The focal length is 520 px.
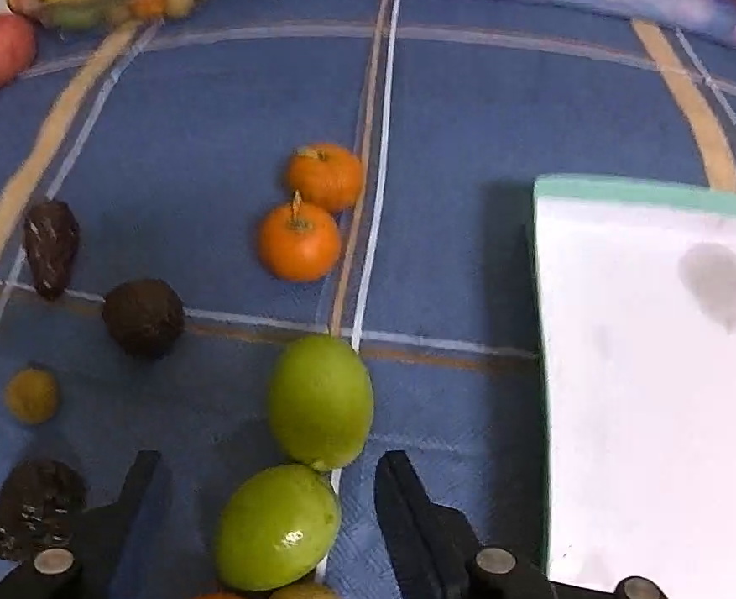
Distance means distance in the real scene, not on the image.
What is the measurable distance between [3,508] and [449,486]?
0.183 m

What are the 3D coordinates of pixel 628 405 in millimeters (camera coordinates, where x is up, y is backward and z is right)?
(-41, -193, 111)

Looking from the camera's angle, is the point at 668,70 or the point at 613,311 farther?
the point at 668,70

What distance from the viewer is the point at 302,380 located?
176 mm

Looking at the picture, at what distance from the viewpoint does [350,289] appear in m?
0.228

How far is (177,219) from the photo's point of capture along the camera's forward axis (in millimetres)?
253

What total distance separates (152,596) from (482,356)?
0.542 ft

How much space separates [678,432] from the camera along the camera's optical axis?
7.29 inches

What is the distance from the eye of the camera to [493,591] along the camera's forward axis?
7.2 cm

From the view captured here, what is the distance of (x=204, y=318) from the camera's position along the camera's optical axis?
8.83 inches

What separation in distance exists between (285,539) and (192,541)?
5.2 centimetres

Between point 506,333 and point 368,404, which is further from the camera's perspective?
point 506,333

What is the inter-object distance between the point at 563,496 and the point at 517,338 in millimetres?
68

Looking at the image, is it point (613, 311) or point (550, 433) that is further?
point (613, 311)

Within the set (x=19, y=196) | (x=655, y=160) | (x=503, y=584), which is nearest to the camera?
(x=503, y=584)

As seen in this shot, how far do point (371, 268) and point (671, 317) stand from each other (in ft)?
0.474

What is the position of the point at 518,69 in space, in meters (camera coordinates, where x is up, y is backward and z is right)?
(0.144, -0.294, 0.100)

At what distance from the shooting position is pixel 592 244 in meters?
0.230

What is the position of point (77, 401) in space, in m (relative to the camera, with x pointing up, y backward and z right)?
(-0.047, -0.207, -0.132)

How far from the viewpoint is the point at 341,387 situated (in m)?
0.175

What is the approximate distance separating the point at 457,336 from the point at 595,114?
0.168 metres

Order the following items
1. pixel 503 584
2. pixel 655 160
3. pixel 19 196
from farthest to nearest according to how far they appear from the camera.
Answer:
pixel 19 196
pixel 655 160
pixel 503 584

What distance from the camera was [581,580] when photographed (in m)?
0.161
